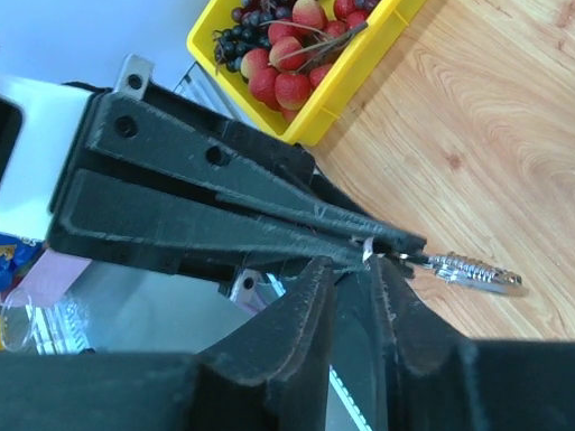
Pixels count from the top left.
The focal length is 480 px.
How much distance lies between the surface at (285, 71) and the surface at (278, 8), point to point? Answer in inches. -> 4.0 in
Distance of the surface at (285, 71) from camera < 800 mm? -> Yep
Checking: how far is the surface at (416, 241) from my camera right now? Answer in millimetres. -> 172 mm
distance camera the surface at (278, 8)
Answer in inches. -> 22.8 in
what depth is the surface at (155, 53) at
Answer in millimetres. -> 693 mm
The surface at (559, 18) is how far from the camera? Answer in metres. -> 0.409 m
